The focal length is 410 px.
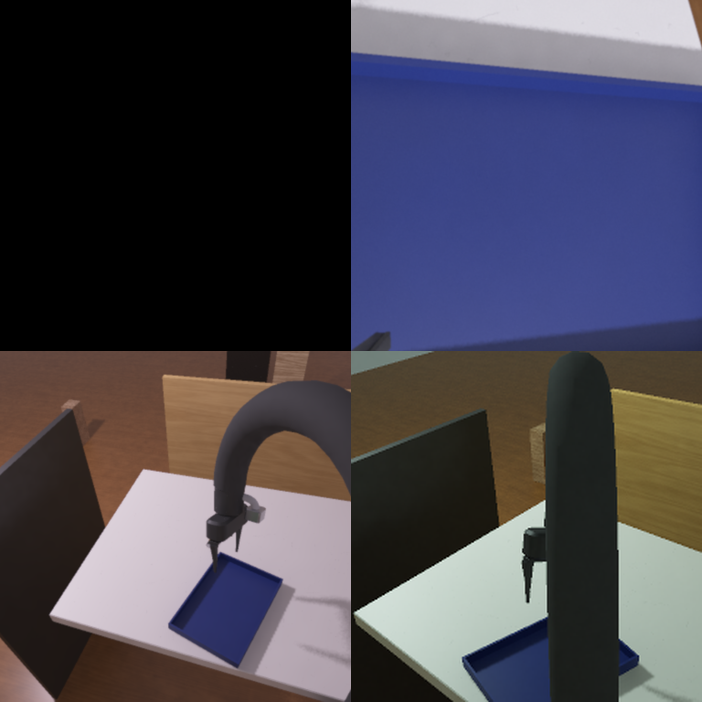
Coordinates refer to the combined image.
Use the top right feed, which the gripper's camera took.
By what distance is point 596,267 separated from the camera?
0.215 meters

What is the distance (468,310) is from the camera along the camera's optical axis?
19.4 cm

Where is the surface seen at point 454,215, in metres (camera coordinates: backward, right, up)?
(-0.197, -0.035, -0.020)

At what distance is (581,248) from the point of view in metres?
0.213

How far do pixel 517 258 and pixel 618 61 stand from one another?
12.7 cm

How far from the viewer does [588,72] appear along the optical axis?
230 mm

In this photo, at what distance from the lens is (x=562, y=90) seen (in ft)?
0.719

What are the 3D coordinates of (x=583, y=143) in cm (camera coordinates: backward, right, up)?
(-22.1, 3.1, 1.7)

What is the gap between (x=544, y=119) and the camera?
21.6 cm

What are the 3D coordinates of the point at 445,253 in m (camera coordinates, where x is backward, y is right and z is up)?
(-0.194, -0.038, -0.037)

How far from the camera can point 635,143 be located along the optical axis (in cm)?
23.0

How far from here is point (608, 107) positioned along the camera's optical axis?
0.228m

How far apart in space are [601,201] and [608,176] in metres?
0.015

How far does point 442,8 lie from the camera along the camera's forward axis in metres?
0.211
